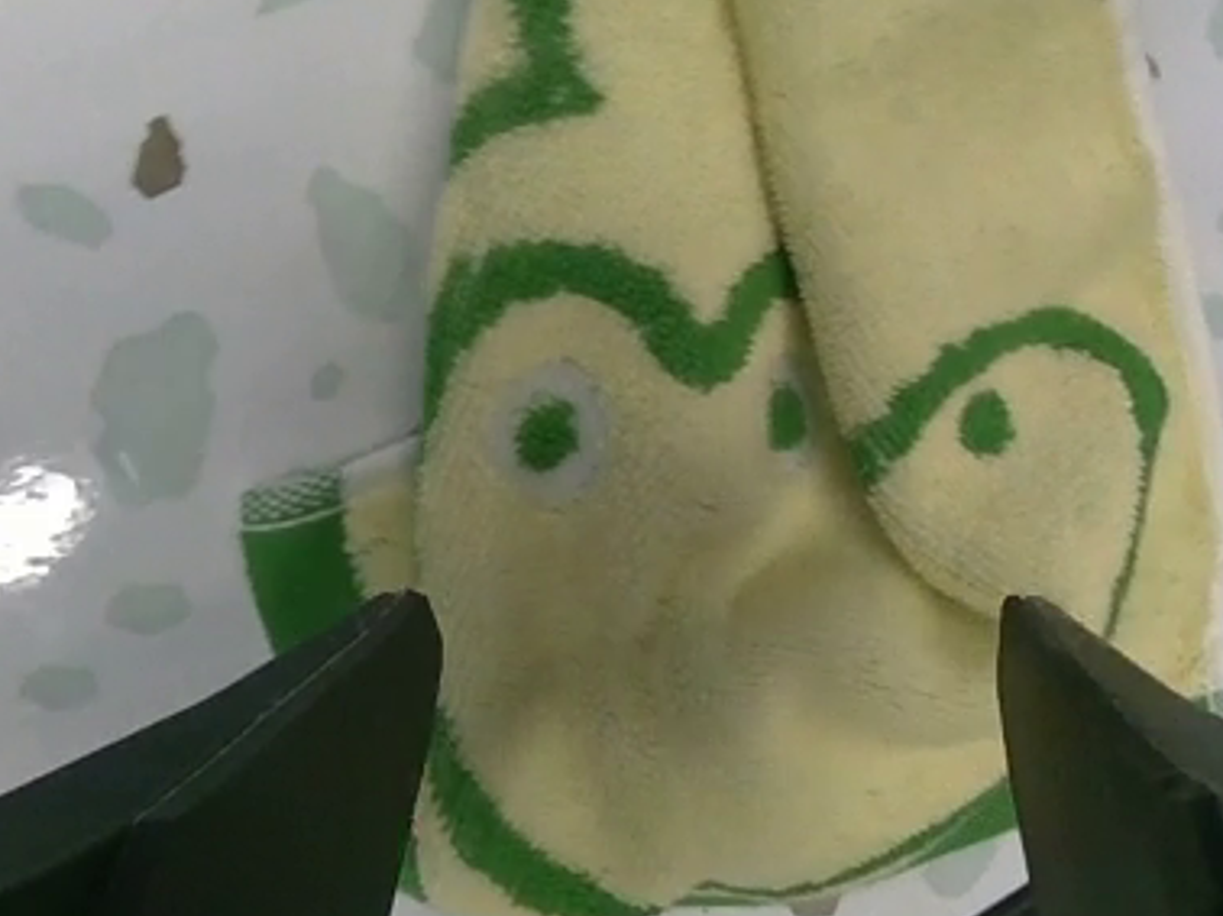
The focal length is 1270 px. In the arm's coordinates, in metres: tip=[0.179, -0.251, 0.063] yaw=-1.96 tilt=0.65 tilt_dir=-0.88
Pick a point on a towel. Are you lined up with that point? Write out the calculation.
Towel: pixel (813, 360)
Where the gripper would land if lowered straight down: (642, 524)
Gap right in the picture ≈ 0.029 m
Gap up in the picture ≈ 0.019 m
Picture right, in the arm's axes = (cos(yaw), sin(yaw)) = (cos(-1.96), sin(-1.96)) = (-0.379, -0.925)
Picture up, in the arm's axes = (-sin(yaw), cos(yaw)) = (0.925, -0.379)
Move = gap right * picture right + gap up * picture up = 0.029 * (-0.379, -0.925) + 0.019 * (0.925, -0.379) = (0.007, -0.034) m
New position = tip + move = (0.179, -0.251) + (0.007, -0.034) = (0.186, -0.285) m
Length of the move = sqrt(0.007^2 + (-0.034)^2) = 0.035 m
Lined up (within 0.02 m)? 0.035 >= 0.02, so no
